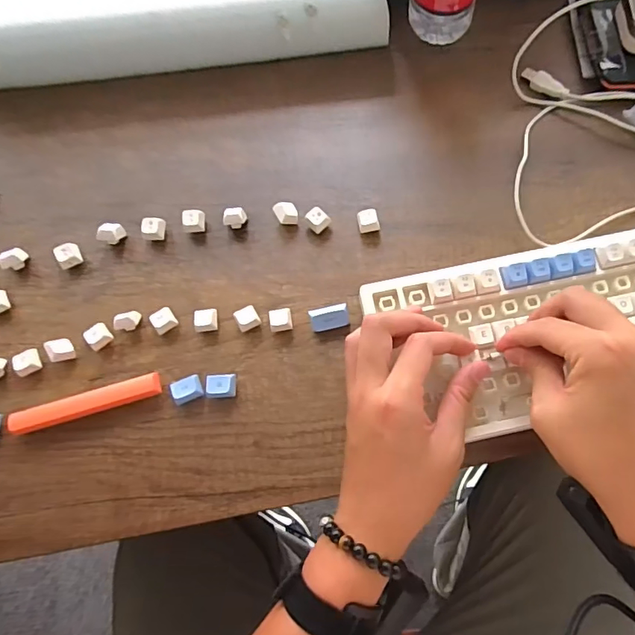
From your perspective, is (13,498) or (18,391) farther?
(18,391)

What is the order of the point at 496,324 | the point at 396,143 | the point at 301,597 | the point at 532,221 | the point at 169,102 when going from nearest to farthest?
1. the point at 301,597
2. the point at 496,324
3. the point at 532,221
4. the point at 396,143
5. the point at 169,102

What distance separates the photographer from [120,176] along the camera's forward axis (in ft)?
1.625

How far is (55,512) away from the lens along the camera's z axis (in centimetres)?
39.3

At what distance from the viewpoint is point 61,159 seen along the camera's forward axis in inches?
20.16

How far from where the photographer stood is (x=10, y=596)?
1081 millimetres

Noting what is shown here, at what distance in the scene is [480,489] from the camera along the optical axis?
0.593m

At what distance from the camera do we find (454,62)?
19.49 inches

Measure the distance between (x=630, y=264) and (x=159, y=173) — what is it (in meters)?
0.431

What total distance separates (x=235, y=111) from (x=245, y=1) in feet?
0.301

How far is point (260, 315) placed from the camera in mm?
416

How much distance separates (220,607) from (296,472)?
258mm

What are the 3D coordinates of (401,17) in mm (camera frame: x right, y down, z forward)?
(92, -306, 505)

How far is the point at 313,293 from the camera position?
0.421 m

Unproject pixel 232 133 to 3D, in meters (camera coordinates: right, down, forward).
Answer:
(-0.076, -0.177, 0.495)

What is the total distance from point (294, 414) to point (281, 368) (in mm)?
41

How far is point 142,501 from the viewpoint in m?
0.391

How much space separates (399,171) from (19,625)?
1.208 metres

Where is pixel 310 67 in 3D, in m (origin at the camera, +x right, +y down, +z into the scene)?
(-0.001, -0.254, 0.515)

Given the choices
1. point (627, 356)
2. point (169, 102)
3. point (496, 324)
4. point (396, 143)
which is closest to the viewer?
point (627, 356)

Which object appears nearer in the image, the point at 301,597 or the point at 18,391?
the point at 301,597

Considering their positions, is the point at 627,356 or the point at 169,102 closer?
the point at 627,356

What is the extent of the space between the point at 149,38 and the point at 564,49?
16.14 inches
